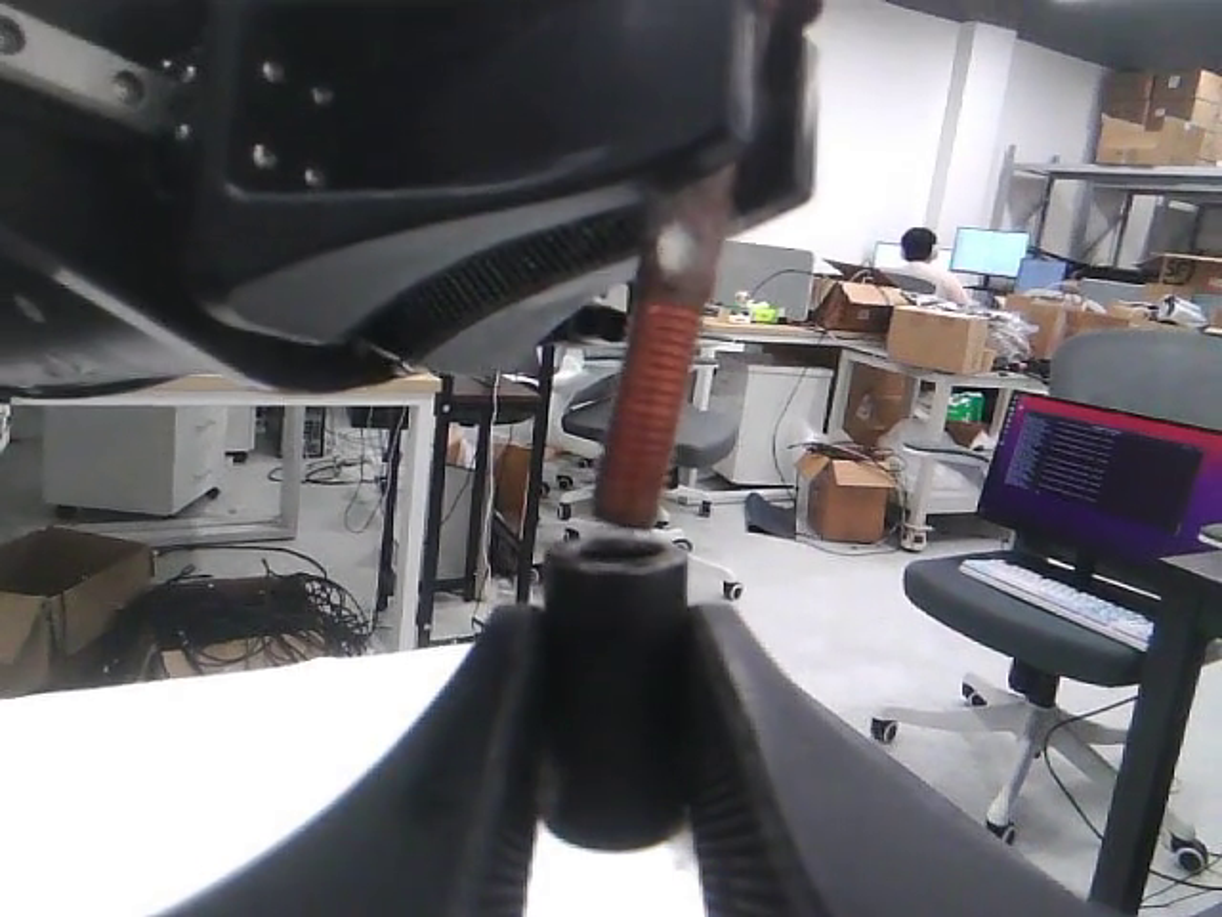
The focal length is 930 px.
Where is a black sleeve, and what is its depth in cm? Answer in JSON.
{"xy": [611, 640], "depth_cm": 10.5}
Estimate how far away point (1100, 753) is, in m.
1.938
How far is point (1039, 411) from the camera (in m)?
2.060
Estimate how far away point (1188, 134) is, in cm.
530.3
